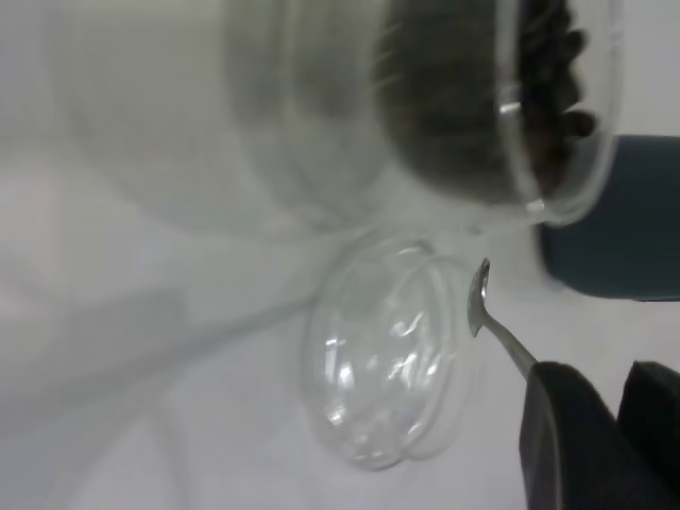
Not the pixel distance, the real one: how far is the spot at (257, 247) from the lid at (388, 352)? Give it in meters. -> About 0.085 meters
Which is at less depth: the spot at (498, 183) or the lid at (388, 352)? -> The spot at (498, 183)
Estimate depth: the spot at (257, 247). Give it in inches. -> About 8.1 inches
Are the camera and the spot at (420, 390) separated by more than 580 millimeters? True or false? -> False
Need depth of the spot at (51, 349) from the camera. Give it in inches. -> About 6.2 inches
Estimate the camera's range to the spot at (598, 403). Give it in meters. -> About 0.108 meters
